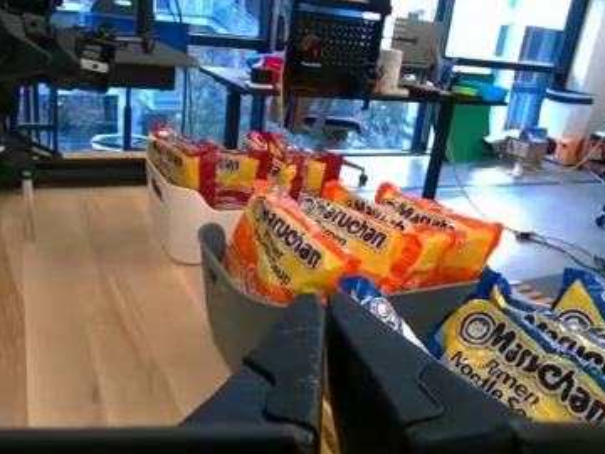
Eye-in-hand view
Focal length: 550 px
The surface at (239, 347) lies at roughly 36.3 cm from the camera.
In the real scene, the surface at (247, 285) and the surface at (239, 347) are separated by 5.0 cm, point to point.
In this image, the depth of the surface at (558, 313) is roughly 32.8 cm.
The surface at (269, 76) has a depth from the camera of 257.7 cm.
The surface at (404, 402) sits 6.4 cm from the camera.
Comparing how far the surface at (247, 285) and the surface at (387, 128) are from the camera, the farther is the surface at (387, 128).
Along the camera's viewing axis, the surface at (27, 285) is 46.4 cm out.
